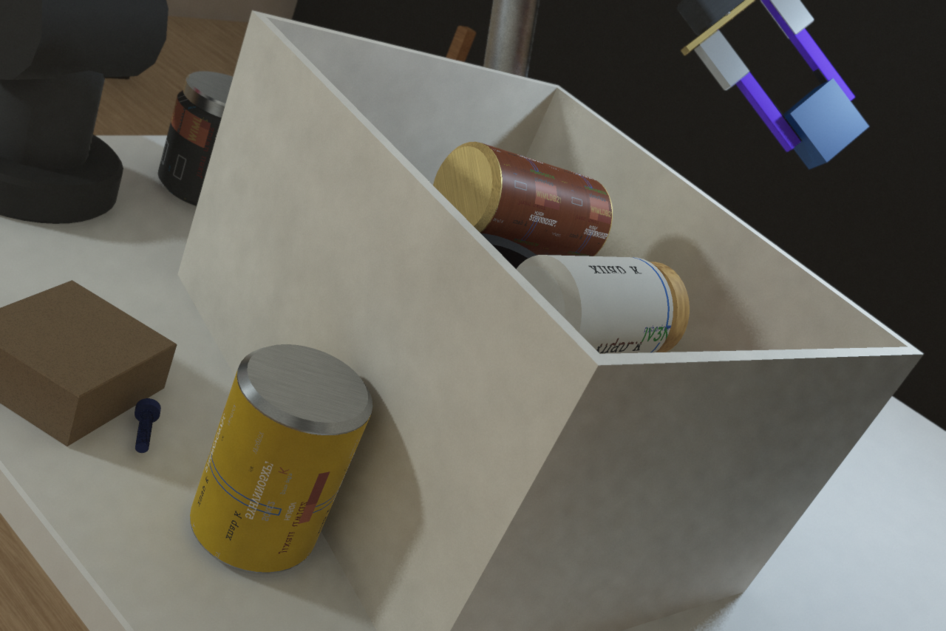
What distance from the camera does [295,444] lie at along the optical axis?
1.491 feet

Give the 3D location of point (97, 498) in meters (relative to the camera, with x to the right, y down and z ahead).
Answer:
(-0.208, 0.102, 0.503)

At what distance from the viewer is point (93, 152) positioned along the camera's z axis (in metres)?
0.768

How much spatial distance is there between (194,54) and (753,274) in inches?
130.30

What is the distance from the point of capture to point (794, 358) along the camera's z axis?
0.473m

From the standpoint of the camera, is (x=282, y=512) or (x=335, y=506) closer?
(x=282, y=512)

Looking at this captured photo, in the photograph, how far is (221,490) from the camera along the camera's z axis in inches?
18.87

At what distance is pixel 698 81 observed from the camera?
3.465 m

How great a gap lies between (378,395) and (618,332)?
0.137 meters

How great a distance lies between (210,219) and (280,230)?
11.2 centimetres

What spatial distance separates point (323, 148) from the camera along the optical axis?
0.552 metres

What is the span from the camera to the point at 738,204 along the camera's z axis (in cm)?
348.2

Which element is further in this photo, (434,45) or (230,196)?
(434,45)

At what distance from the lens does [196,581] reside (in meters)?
0.481

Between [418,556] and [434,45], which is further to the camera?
[434,45]

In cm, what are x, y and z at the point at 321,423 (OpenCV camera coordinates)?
(-7.6, 5.4, 45.5)

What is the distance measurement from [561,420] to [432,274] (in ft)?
0.376

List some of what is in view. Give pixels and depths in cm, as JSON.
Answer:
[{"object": "bolt", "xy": [145, 420], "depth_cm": 55.4}, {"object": "block", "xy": [824, 123], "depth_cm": 79.5}]
